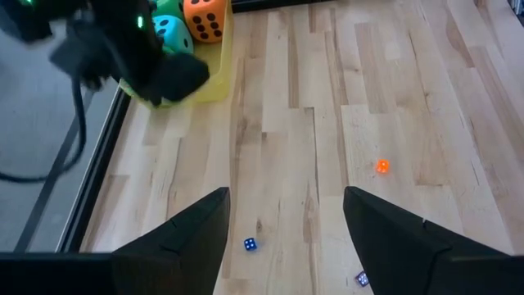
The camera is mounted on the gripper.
Distance from the fingertips to the orange small die at column 382, row 165: thirty centimetres.
The three-part move needed to put the fingertips on the blue small die at column 250, row 244 is three centimetres left, eighteen centimetres down and nineteen centimetres forward.
